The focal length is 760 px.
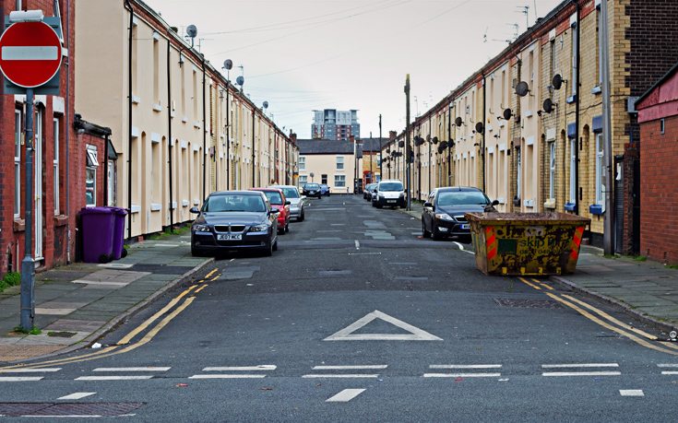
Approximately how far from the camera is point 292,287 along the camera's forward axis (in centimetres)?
1303

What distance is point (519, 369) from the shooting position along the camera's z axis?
22.9 feet

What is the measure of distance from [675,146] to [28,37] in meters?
12.5

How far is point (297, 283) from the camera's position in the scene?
13594 millimetres

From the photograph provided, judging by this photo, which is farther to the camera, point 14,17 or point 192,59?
point 192,59

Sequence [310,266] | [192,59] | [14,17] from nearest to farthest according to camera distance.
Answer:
[14,17]
[310,266]
[192,59]

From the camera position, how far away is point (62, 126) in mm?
15602

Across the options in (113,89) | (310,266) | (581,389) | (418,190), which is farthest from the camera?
(418,190)

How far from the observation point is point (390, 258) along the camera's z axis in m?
17.6

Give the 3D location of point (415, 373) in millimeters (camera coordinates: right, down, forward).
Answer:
(690, 1463, 6844)

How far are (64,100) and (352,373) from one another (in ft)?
36.2

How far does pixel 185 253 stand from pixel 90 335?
10.3 metres

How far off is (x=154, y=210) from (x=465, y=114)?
82.3ft

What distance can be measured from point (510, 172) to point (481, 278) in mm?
18378

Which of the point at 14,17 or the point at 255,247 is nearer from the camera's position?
the point at 14,17

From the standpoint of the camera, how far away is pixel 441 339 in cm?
852

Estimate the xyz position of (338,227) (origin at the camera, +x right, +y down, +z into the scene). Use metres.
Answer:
(-0.04, 0.64, 31.03)

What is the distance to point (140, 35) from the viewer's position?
24219 mm

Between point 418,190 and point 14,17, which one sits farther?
point 418,190

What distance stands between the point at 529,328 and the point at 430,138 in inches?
2061

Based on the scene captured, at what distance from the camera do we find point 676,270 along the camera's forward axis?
14773mm

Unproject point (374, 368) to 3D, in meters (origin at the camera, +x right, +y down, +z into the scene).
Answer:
(0.33, 1.47, 7.10)

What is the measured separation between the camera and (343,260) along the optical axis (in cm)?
1722
